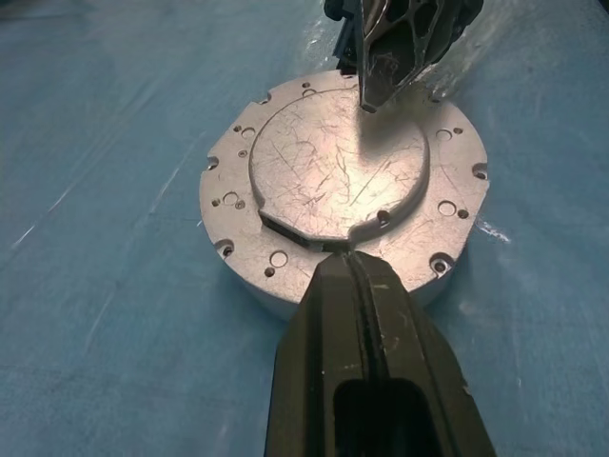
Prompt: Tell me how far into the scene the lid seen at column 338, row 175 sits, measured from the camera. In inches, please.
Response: roughly 4.6 inches

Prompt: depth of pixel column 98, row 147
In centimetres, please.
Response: roughly 22.2 centimetres

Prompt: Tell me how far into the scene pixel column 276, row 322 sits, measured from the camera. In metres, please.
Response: roughly 0.135 metres

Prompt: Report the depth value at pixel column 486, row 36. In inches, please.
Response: roughly 8.9 inches

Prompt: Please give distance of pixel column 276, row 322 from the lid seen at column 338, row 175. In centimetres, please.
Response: roughly 5.8 centimetres

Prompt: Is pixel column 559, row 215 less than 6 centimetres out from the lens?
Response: no

